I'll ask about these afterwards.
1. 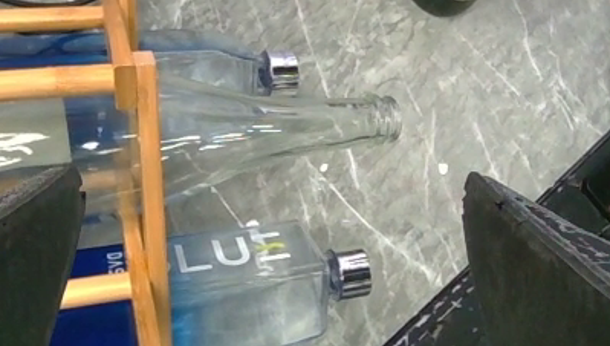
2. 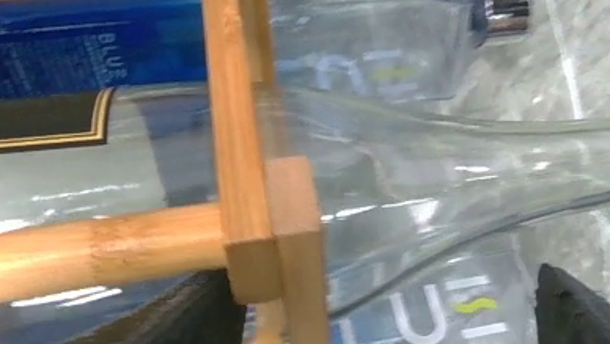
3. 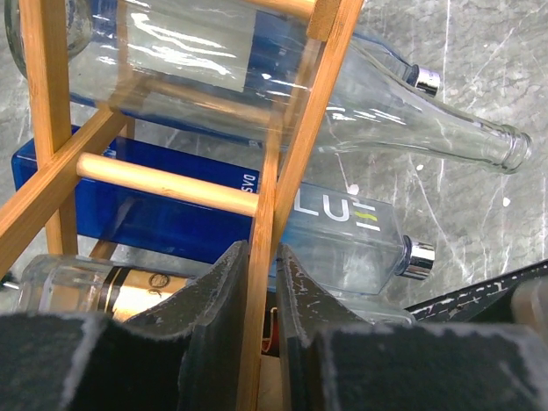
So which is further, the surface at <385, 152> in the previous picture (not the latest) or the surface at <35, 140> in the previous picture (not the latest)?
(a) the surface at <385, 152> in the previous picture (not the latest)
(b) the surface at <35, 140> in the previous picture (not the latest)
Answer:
(a)
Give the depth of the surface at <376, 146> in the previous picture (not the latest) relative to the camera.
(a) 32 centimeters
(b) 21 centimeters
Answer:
(b)
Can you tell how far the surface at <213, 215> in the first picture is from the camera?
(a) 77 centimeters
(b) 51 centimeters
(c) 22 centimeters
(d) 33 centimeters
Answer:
(b)
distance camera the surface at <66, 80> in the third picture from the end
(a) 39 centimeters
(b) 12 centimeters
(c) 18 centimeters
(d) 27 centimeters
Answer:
(d)
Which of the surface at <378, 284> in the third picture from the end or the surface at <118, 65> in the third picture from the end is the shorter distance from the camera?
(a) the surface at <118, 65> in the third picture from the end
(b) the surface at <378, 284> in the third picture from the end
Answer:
(a)
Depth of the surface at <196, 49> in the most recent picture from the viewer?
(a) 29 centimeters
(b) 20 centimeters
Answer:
(b)
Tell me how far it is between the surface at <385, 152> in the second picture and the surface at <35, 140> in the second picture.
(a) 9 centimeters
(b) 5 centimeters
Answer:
(a)
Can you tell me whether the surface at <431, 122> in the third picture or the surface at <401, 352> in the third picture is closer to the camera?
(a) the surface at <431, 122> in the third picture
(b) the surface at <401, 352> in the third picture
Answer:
(b)
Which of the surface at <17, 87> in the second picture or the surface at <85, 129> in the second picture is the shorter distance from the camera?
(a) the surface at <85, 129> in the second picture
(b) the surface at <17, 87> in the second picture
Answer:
(a)
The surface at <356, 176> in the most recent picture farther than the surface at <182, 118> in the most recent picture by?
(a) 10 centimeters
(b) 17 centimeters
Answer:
(b)
